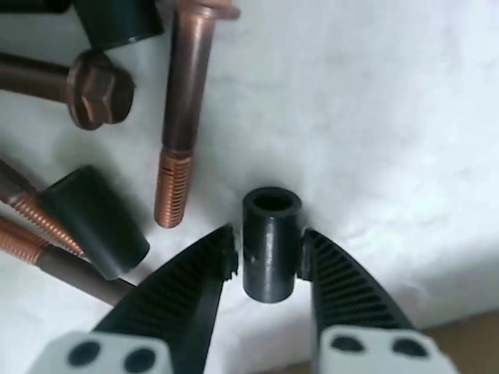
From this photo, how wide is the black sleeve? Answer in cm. 1.9 cm
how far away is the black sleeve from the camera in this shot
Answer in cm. 10.9 cm
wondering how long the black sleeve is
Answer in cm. 4.0 cm
